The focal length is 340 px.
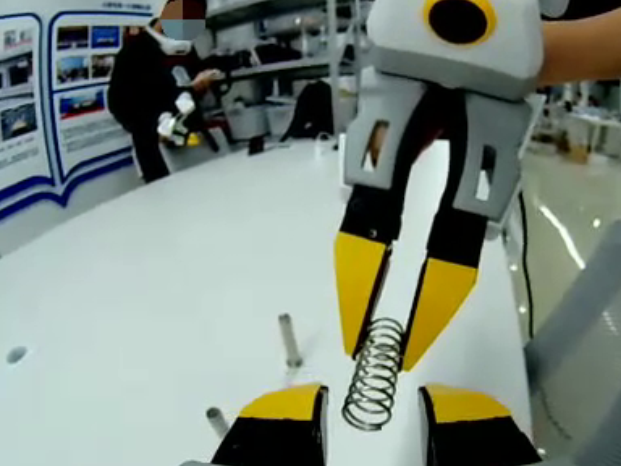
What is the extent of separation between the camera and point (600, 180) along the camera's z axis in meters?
2.745

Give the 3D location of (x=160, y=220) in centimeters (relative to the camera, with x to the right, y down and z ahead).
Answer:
(-37.2, -2.8, 79.0)

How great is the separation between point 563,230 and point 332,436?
2416 mm

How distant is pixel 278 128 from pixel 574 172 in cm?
333.8

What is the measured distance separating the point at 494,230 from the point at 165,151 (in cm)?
145.5

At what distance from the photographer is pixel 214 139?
157.6 cm

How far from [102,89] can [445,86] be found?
2586 mm

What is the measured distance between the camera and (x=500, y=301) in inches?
14.28

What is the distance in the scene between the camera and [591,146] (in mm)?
3350

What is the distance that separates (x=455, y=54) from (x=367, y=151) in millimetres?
56

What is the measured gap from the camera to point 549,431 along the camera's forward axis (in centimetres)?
20.4

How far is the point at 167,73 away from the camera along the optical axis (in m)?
1.339

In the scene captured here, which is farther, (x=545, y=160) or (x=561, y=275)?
(x=545, y=160)

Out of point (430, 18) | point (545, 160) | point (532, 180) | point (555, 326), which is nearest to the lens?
point (430, 18)

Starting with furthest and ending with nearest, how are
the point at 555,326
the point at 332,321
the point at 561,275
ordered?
the point at 561,275 > the point at 332,321 > the point at 555,326

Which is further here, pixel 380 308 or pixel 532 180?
pixel 532 180

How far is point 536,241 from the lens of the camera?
1845 mm

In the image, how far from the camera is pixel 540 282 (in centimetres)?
146.0

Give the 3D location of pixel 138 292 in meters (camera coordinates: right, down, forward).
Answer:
(-0.271, 0.091, 0.482)

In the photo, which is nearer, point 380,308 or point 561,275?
point 380,308

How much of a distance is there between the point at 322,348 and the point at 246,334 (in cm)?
9.2

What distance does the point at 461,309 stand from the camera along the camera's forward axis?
36.3 cm

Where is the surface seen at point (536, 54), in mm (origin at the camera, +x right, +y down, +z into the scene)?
(88, -73, 102)
